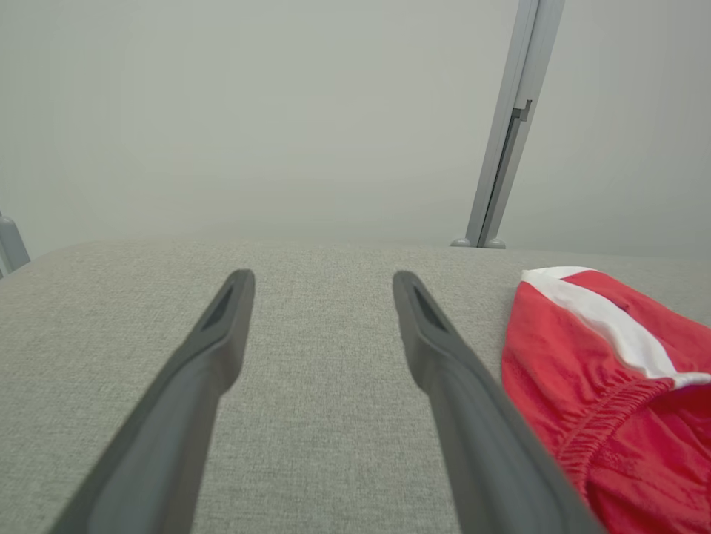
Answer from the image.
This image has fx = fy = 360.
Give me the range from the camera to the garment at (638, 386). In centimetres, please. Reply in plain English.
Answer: The garment at (638, 386) lies at roughly 18.7cm from the camera.
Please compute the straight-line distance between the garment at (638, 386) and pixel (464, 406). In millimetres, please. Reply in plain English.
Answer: Between the garment at (638, 386) and pixel (464, 406), the distance is 175mm.
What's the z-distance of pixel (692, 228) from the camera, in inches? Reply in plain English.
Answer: The range from the camera to pixel (692, 228) is 29.4in.
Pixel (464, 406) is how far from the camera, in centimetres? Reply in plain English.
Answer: The z-distance from the camera to pixel (464, 406) is 6.7cm.
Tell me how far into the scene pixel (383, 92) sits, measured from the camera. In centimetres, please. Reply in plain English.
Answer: Pixel (383, 92) sits 61.5cm from the camera.
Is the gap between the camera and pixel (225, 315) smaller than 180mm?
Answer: Yep.
